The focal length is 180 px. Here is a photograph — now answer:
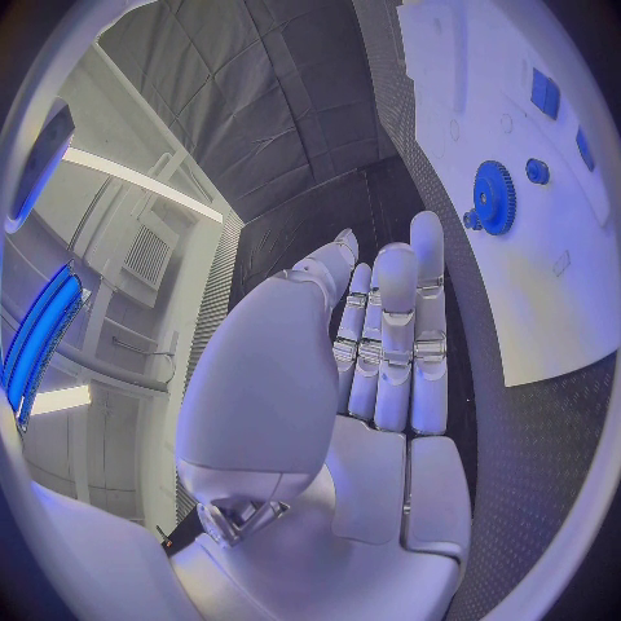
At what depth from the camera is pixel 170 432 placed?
122.2 centimetres

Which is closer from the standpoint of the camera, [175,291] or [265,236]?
[265,236]

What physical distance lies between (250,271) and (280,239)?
0.267 m

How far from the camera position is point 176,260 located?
5.615 feet

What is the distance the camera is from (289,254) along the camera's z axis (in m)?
1.045

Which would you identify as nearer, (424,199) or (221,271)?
(424,199)

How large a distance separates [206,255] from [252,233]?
2.396 feet

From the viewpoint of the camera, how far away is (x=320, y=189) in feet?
3.697

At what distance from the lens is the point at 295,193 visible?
122.1 centimetres

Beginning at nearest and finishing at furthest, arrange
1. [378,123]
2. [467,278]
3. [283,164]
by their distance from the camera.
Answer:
1. [467,278]
2. [378,123]
3. [283,164]

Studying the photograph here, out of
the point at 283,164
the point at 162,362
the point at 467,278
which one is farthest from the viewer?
the point at 162,362

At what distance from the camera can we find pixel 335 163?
1.054m

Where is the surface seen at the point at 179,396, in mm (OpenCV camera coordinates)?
(-1260, 628, 1289)

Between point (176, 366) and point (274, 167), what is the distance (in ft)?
5.472

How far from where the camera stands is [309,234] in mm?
1024

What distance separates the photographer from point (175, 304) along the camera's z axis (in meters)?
1.557

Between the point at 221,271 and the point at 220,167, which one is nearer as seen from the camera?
the point at 220,167

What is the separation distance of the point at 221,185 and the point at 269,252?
24.68 inches

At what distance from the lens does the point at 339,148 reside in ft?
3.190

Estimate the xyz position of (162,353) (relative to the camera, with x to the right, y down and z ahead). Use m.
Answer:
(-1.616, 0.349, 1.442)

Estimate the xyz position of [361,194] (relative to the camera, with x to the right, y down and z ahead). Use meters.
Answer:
(0.299, -0.588, 0.966)

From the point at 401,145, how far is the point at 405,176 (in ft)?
2.354

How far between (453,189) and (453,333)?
60.7cm
